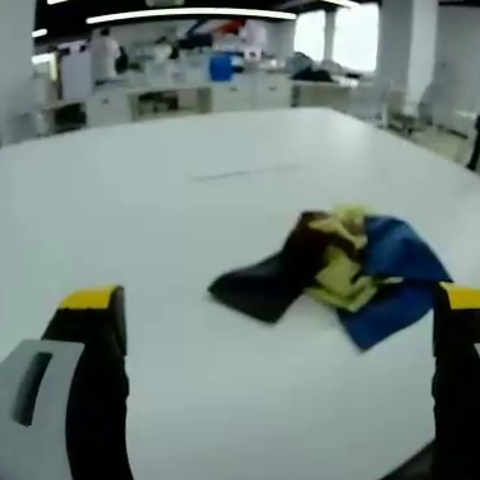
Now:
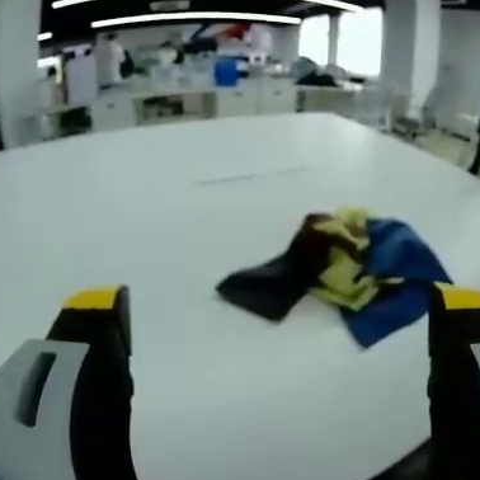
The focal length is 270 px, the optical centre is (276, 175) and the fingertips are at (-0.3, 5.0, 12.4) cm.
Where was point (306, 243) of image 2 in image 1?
[301, 241]
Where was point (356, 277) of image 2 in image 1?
[353, 277]
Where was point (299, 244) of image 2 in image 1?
[293, 243]
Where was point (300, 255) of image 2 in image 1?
[296, 254]
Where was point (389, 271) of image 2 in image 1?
[387, 270]
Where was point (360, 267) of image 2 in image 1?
[357, 266]
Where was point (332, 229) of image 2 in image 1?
[328, 227]
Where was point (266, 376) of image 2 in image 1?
[261, 380]
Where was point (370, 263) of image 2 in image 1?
[368, 263]
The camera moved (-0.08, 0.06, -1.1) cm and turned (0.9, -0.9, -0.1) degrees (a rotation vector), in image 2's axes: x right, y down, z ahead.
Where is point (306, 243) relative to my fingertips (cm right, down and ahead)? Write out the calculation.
In image 1: (301, 241)
Lens distortion: small
Without the rotation = (301, 241) rotated by (-0.9, 0.9, 0.1) degrees = (305, 246)
Parallax in y = 246 - 243 = 3 px, too small to triangulate
Depth: about 30.6 cm
Right of the camera: about 3.5 cm
Down from the camera: about 7.9 cm
Offset = (right, down, depth) - fingertips = (3.5, 7.9, 30.6) - (-0.3, 5.0, 12.4) = (3.8, 2.9, 18.2) cm
Between the fingers? no
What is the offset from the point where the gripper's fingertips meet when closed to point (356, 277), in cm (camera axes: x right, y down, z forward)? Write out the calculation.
In image 1: (353, 277)
Lens distortion: too large to triangulate
Depth: about 28.2 cm
Right of the camera: about 9.1 cm
Down from the camera: about 11.6 cm
Offset = (right, down, depth) - fingertips = (9.1, 11.6, 28.2) - (-0.3, 5.0, 12.4) = (9.4, 6.6, 15.8) cm
Between the fingers? no
